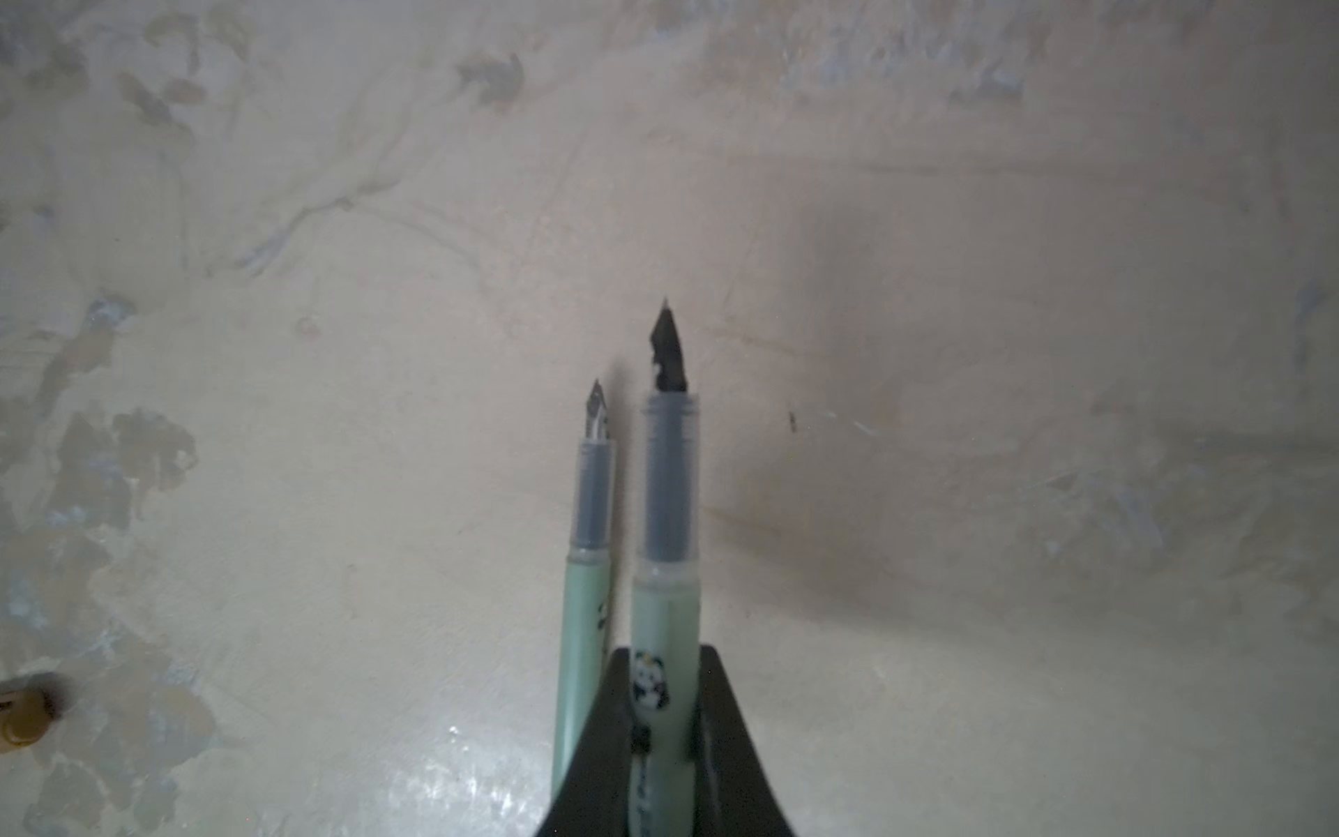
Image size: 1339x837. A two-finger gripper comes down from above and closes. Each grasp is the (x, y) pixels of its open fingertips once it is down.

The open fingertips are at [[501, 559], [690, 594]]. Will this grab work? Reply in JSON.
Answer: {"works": true}

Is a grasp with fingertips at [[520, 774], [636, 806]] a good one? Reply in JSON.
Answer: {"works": false, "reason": "slips"}

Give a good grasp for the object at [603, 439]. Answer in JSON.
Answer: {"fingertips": [[536, 564], [652, 580]]}

